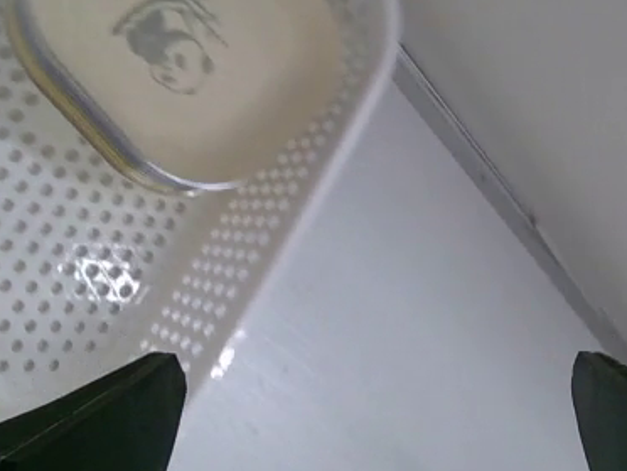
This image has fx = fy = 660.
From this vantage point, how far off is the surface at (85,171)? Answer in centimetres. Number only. 38.8
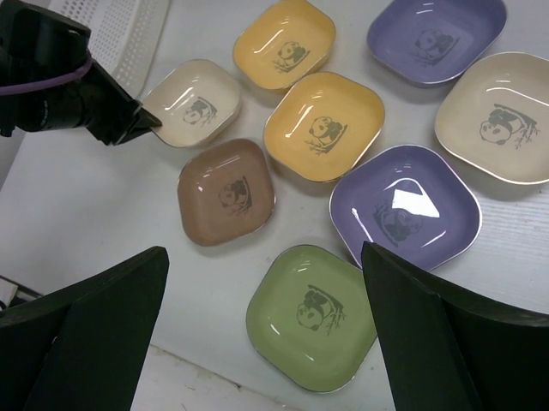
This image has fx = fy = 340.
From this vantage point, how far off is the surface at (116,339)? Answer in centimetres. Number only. 10.2
